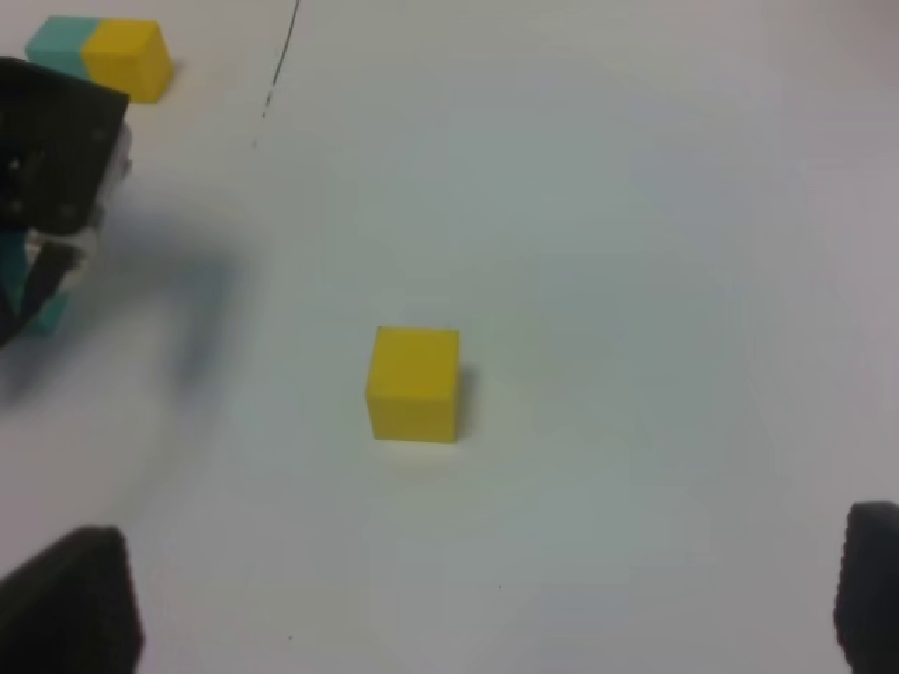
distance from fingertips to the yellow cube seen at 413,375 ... 266 mm
